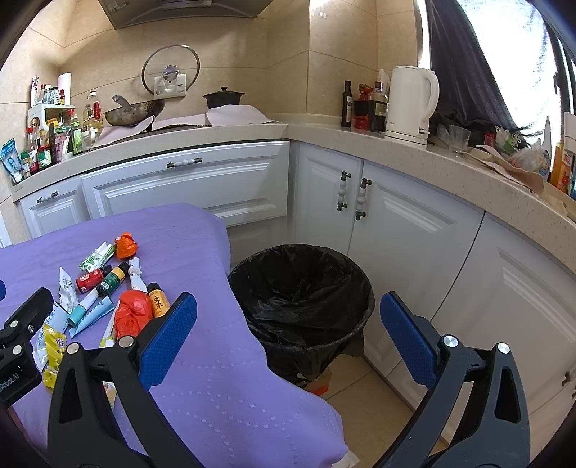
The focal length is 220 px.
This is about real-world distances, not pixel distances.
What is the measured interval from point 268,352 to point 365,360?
2.126 ft

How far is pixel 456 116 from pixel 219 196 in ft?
3.343

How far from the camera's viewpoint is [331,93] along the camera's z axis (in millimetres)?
878

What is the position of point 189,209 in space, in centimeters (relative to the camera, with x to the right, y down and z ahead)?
(-23.9, -5.5, 49.5)

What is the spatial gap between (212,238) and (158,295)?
0.173m

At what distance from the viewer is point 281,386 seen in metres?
0.172

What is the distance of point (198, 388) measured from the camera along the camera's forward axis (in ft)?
0.503

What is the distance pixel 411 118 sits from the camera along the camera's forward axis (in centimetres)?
54.7

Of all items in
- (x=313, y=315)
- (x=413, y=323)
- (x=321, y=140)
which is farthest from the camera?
(x=321, y=140)

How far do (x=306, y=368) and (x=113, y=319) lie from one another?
0.297 metres

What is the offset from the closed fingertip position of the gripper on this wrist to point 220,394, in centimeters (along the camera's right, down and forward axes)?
(-6.2, 10.7, 2.2)

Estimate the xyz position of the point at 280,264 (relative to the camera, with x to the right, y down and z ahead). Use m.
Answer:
(-0.019, 0.074, 0.510)

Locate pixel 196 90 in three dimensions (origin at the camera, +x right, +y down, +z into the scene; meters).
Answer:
(-0.529, -0.808, 1.001)

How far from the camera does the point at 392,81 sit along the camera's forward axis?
0.554 metres

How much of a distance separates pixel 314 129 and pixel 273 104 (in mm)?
646

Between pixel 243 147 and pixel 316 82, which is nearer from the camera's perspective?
pixel 243 147

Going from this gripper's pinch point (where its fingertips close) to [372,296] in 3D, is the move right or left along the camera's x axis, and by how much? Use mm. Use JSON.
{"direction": "right", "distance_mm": 145}

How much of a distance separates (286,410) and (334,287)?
1.083 feet

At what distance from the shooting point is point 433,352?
0.061 m

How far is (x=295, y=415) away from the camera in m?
0.148

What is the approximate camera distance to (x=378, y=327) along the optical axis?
0.620 meters

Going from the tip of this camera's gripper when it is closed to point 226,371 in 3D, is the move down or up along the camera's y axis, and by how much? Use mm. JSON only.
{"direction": "down", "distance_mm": 93}

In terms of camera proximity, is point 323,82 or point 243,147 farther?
point 323,82

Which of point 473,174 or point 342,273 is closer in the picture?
point 473,174

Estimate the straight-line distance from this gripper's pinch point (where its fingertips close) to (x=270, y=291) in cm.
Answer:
39.2

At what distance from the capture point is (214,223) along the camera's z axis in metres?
0.480

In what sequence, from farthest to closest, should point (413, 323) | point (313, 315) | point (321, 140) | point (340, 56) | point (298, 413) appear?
point (340, 56), point (321, 140), point (313, 315), point (298, 413), point (413, 323)
